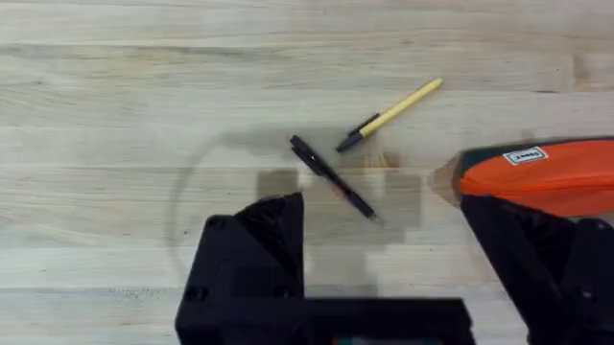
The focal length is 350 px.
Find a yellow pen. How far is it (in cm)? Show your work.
Location: (376, 121)
Edges: (337, 148), (438, 78)
Apparent size = sqrt((438 - 337)**2 + (148 - 78)**2) = 123 px
Real size ~ 14.2 cm
Depth = focal length * real size / apparent size = 350 * 14.2 / 123 = 40.4 cm
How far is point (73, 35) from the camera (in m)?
0.393
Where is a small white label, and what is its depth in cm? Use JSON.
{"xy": [530, 154], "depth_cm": 36.5}
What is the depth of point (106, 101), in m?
0.396
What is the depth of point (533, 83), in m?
0.414
